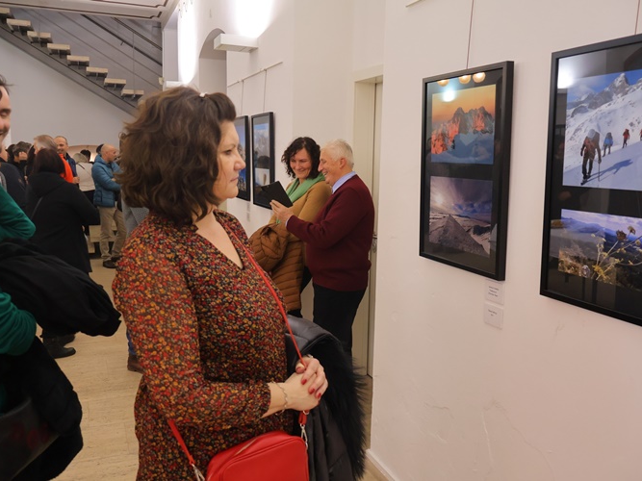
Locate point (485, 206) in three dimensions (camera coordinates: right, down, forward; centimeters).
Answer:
(61, -13, 216)

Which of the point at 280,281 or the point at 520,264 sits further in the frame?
the point at 280,281

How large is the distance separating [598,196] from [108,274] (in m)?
7.70

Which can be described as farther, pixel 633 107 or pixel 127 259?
pixel 633 107

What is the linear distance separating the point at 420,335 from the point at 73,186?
3450 millimetres

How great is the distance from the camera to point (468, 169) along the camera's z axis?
2245 millimetres

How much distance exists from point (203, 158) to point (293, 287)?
107 inches

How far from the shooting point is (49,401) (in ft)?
4.93

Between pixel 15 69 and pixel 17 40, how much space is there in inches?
21.8

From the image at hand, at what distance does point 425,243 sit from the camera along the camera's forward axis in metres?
2.56

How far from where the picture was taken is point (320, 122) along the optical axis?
449cm

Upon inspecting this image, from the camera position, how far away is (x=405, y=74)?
2709mm

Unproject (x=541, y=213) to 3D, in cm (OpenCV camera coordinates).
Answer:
(73, -9, 192)

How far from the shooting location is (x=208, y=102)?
4.48 ft

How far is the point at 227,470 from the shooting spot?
52.7 inches

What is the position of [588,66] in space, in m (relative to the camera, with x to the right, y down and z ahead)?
(0.77, -0.50, 1.66)

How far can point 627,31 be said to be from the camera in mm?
1580

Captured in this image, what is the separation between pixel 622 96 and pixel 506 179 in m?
0.54

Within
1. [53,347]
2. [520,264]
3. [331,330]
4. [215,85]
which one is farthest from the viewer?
[215,85]

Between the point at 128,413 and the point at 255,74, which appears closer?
the point at 128,413

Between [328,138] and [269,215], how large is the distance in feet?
3.71

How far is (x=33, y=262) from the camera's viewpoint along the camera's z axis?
1.49 meters

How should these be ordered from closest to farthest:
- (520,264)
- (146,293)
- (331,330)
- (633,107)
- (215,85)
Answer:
(146,293)
(633,107)
(520,264)
(331,330)
(215,85)
